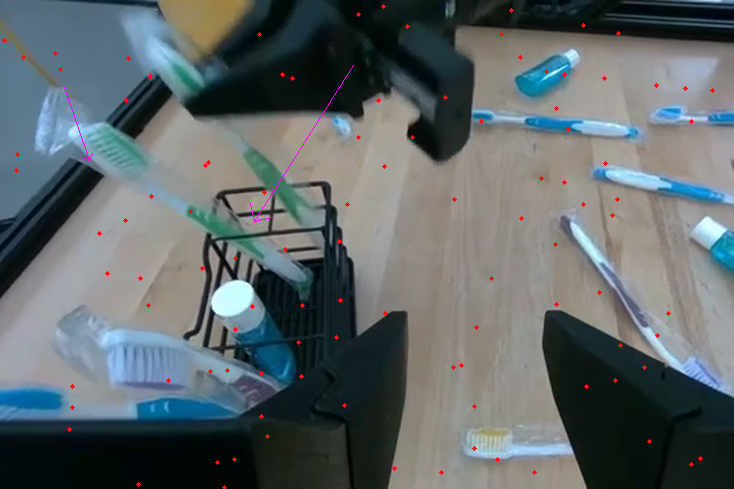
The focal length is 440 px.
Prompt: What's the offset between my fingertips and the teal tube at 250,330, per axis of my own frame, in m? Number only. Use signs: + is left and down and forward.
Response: (0.110, 0.069, 0.114)

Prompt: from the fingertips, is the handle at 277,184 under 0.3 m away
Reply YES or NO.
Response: YES

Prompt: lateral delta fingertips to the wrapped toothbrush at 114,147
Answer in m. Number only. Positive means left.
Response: 0.152

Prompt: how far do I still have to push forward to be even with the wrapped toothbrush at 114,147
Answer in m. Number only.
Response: 0.101

